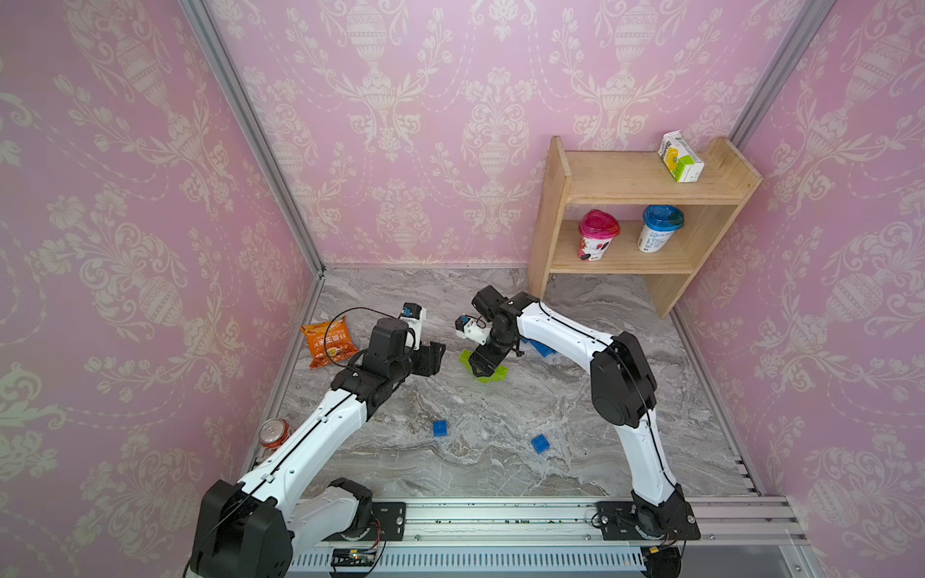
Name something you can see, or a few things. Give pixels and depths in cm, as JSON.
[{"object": "blue 2x2 lego", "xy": [540, 444], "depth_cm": 83.9}, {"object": "blue 2x2 lego", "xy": [440, 427], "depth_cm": 86.8}]
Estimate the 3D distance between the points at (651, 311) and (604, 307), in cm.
14.2
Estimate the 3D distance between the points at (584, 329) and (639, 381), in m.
0.12
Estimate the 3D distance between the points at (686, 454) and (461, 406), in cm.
54.6
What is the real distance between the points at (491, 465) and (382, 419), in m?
0.29
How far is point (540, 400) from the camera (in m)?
0.93
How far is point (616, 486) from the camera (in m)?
0.80
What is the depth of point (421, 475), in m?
0.82
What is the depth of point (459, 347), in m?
1.03
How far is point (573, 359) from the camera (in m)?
0.62
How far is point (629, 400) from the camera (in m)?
0.56
